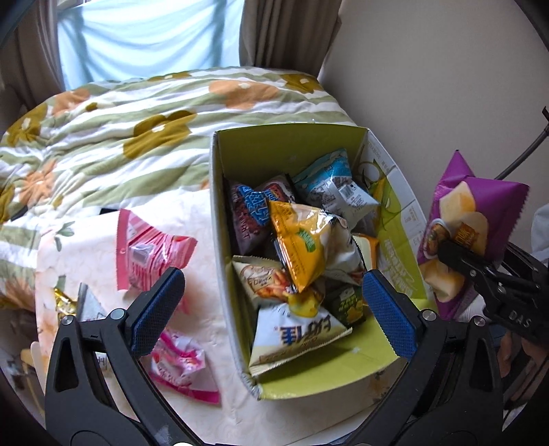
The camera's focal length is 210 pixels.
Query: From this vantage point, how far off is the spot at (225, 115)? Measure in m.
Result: 0.814
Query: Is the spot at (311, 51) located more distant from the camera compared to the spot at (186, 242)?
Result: yes
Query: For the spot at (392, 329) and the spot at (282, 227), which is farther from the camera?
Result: spot at (282, 227)
